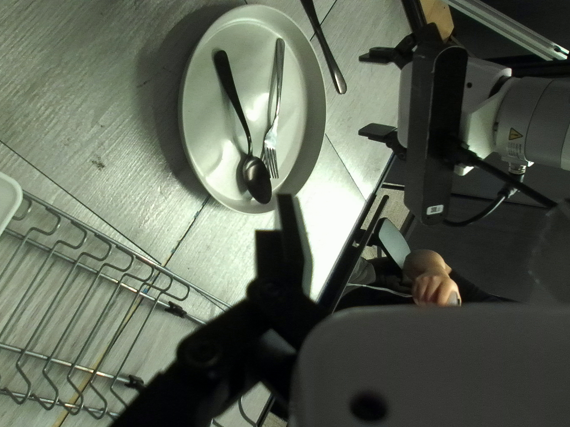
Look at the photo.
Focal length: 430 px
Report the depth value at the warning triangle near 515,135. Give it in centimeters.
42.2 centimeters or so.
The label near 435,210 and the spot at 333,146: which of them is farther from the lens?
It would be the spot at 333,146.
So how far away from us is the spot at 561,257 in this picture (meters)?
Estimated at 0.146 meters.
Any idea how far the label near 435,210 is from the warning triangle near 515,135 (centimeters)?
Approximately 9.9 centimeters.
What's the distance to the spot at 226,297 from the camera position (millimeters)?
Its depth is about 569 millimeters.
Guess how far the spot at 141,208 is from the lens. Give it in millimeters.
That's 451 millimeters.
